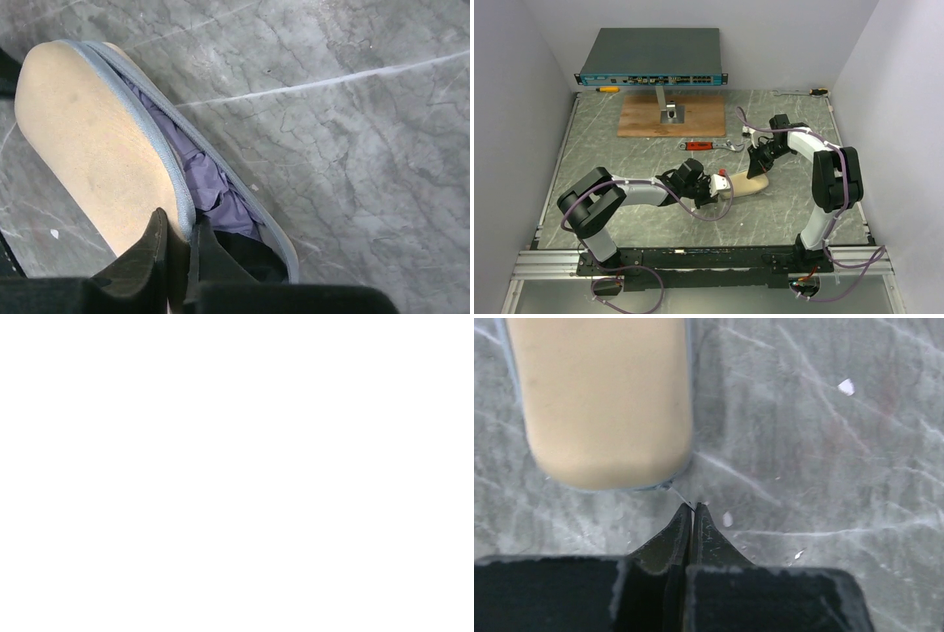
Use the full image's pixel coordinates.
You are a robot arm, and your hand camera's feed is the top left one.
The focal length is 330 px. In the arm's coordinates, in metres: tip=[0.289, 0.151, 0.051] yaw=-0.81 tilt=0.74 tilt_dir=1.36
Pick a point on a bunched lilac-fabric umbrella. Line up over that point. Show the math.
Bunched lilac-fabric umbrella: pixel (208, 186)
Going straight down, the gripper lands at: (226, 192)
Error right in the image ≈ 0.003 m
Error up in the image ≈ 0.011 m
Image right, in the arm's axes = (cos(yaw), sin(yaw)) = (cos(-0.81), sin(-0.81)) = (0.689, -0.724)
Image up, in the arm's axes = (-sin(yaw), cos(yaw)) = (0.724, 0.689)
Move = error right × image right + error up × image up = 0.003 × (0.689, -0.724) + 0.011 × (0.724, 0.689) = (0.010, 0.005) m
Target = tip + move = (0.289, 0.151) + (0.010, 0.005) = (0.299, 0.156) m
Length of the move = √(0.010² + 0.005²) = 0.011 m
Lined up before moving (within 0.02 m)? 0.011 < 0.02, so yes
